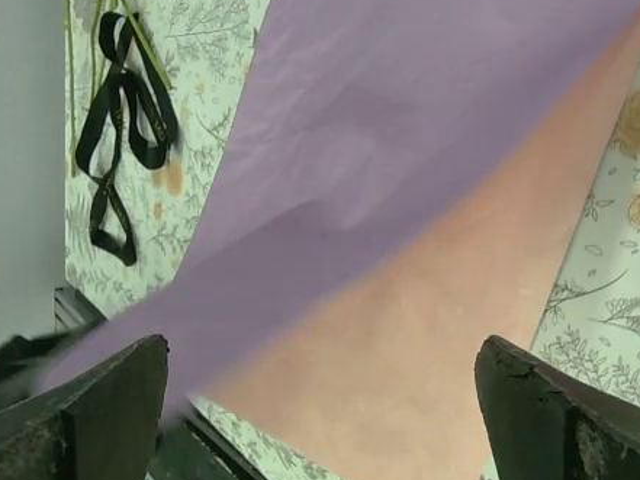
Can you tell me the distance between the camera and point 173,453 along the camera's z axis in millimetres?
640

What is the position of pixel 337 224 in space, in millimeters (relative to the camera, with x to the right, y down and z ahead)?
(12, -10, 394)

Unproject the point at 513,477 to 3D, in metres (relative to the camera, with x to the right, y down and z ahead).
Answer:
(0.041, 0.051, 0.118)

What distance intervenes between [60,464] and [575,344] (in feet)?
0.848

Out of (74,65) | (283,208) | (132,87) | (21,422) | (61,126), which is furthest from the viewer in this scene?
(61,126)

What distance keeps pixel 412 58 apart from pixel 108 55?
0.429m

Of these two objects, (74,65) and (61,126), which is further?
(61,126)

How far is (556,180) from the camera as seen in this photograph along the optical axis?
286mm

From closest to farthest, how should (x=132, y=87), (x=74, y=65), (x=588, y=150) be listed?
(x=588, y=150), (x=132, y=87), (x=74, y=65)

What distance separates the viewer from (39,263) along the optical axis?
921 mm

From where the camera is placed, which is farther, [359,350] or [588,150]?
[359,350]

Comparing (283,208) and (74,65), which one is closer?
(283,208)

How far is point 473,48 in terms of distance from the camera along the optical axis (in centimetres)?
31.8

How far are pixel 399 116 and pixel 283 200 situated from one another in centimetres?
12.2

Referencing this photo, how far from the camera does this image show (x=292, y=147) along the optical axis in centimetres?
43.8

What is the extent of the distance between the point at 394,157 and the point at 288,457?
0.907 feet

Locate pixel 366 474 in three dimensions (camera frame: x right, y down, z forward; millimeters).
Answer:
(34, 172, 404)

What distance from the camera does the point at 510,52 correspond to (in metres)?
0.302

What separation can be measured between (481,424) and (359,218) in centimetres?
15.1

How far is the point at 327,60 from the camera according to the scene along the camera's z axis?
408mm

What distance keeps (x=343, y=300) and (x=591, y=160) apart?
196mm

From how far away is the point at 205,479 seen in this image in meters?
0.589

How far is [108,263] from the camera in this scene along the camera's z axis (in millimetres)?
761
